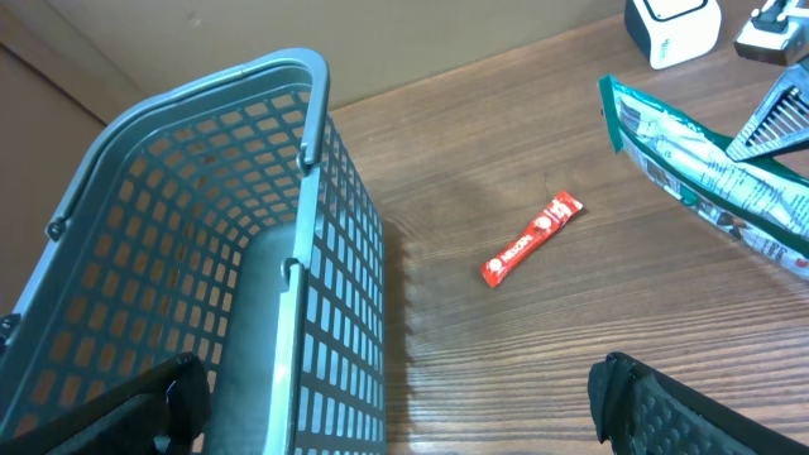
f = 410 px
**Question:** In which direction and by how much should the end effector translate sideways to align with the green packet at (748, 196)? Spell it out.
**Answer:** Thirty-two centimetres to the right.

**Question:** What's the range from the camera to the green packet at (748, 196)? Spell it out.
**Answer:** Thirty-seven centimetres.

